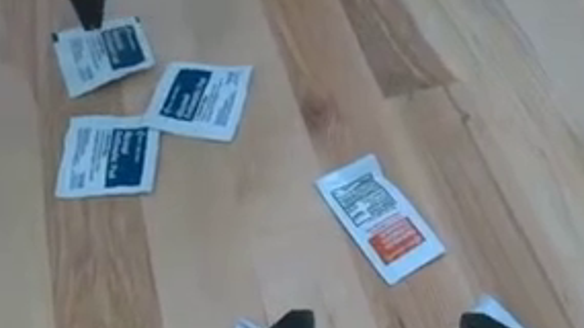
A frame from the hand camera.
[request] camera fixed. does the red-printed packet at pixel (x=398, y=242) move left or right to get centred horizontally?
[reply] left
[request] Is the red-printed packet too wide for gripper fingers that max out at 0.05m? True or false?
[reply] false
